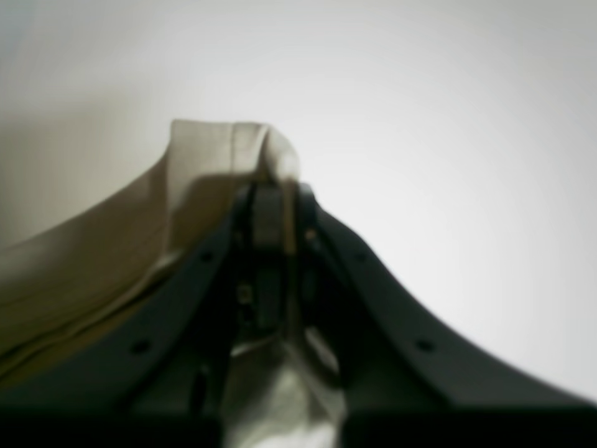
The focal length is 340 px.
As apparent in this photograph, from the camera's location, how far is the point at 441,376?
0.176ft

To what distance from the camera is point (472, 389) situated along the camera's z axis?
52 mm

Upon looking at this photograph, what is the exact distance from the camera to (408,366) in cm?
5.7

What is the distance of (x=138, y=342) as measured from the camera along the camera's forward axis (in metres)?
0.060

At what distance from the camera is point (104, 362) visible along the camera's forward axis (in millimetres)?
55

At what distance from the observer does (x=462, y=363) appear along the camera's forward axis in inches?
2.23
